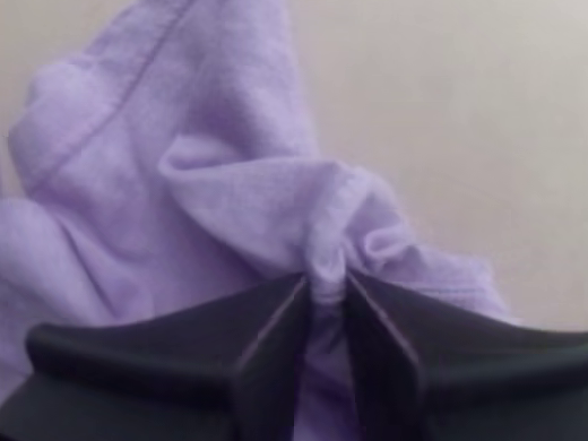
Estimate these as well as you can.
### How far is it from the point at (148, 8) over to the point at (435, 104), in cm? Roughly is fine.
11 cm

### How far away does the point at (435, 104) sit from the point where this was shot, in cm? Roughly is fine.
12 cm

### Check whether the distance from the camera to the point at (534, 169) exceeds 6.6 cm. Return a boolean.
True

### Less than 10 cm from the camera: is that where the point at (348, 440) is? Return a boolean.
False

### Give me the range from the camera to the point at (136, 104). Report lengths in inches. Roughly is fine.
5 in

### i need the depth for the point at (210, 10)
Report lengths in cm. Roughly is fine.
12 cm

